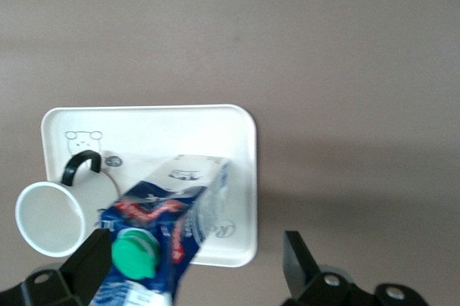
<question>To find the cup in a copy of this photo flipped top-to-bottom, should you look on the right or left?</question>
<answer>left</answer>
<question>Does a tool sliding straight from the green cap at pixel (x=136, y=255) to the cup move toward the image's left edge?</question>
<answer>yes</answer>
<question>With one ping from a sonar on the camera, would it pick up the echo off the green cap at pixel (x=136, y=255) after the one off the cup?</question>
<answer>no</answer>
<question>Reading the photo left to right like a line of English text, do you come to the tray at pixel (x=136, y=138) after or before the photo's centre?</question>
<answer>before</answer>
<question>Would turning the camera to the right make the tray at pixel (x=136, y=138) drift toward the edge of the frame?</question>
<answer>yes</answer>
